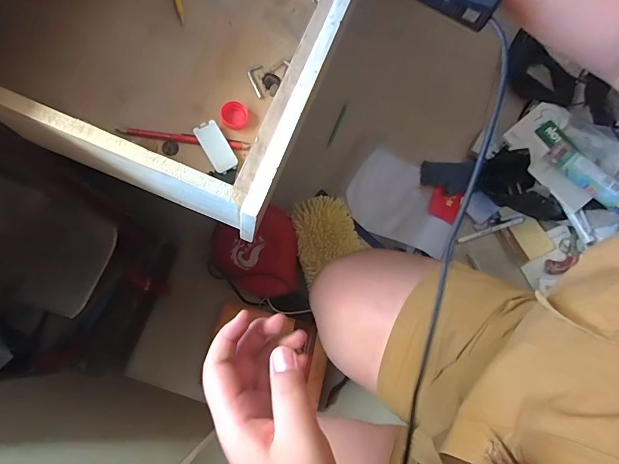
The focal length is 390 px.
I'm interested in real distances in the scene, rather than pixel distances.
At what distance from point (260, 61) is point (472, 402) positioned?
1.455ft

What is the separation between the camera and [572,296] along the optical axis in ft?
0.837

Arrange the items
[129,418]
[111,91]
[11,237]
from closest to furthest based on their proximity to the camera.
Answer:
[111,91] → [129,418] → [11,237]

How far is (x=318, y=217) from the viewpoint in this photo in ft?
2.750

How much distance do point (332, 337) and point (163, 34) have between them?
47.6 centimetres

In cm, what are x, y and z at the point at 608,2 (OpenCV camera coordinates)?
(22.5, -17.2, 29.1)

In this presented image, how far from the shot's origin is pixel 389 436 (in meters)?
0.461

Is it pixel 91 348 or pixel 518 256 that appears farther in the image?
pixel 518 256

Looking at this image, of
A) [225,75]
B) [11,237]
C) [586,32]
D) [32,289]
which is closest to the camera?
[586,32]

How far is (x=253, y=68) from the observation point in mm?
487

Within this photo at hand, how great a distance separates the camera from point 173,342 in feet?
2.683

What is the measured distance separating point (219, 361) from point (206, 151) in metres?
0.268

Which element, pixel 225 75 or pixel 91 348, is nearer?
pixel 225 75

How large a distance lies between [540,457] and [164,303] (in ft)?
2.545

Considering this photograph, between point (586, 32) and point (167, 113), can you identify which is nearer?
point (586, 32)

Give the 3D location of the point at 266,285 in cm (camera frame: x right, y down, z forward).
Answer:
(-8.7, 10.9, 79.5)

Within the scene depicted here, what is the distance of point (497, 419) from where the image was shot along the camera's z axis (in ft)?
0.910

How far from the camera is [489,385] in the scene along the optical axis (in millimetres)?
304

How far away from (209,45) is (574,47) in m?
0.391

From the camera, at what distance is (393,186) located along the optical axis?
3.207 ft

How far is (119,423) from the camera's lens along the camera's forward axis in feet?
1.737

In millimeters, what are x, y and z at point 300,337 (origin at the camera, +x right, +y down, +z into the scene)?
(-7, 82, 300)

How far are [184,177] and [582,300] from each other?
315 mm
